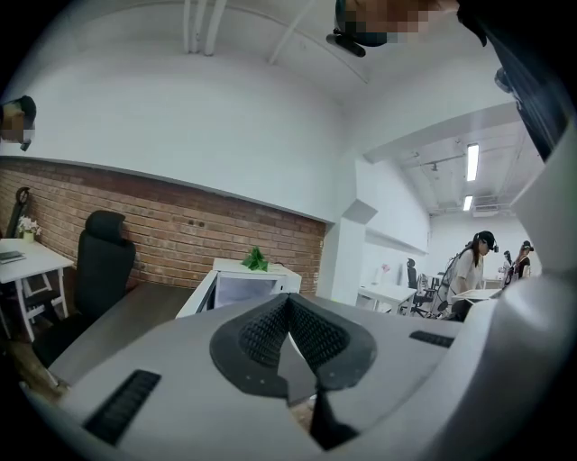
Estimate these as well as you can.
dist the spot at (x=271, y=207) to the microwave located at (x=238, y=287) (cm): 62
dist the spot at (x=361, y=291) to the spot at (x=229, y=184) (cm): 162
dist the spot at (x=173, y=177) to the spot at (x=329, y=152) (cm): 130
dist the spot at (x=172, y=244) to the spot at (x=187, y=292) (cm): 31
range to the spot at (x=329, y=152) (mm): 1201
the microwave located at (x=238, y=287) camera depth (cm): 80
